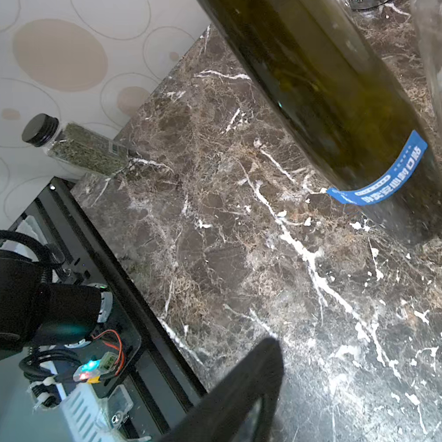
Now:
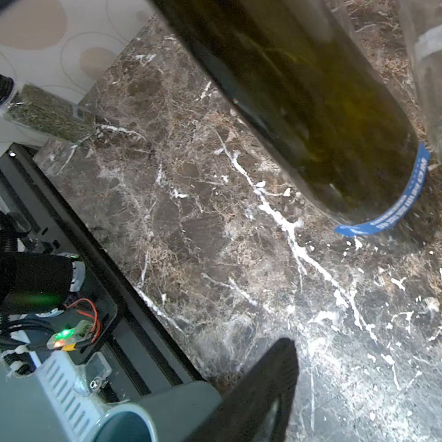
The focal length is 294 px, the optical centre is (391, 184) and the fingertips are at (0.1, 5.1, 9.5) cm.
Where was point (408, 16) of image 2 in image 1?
[429, 48]
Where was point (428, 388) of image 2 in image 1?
out of view
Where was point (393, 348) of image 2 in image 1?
[418, 387]
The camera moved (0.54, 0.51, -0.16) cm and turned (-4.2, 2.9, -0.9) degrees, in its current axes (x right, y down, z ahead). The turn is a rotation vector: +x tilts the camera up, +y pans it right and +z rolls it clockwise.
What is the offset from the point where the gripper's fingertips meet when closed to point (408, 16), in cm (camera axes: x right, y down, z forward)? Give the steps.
Match in image 1: (429, 48)
Lens distortion: small
Without the rotation = (429, 48) rotated by (4.2, -2.9, 0.9) degrees = (417, 22)
Parallax in x = 417 - 408 = 9 px, too small to triangulate
Depth by eye: about 15.4 cm
Right of the camera: about 0.9 cm
Down from the camera: about -8.2 cm
Offset = (right, down, depth) - fingertips = (0.9, -8.2, 15.4) - (0.1, 5.1, 9.5) = (0.8, -13.3, 5.9) cm
Between the fingers? no
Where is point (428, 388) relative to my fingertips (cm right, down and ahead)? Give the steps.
Match in image 1: out of view, so can't triangulate
Depth by eye: about 25.2 cm
Right of the camera: about 3.2 cm
Down from the camera: about 16.3 cm
Offset = (right, down, depth) - fingertips = (3.2, 16.3, 25.2) - (0.1, 5.1, 9.5) = (3.1, 11.2, 15.7) cm
Between the fingers? no
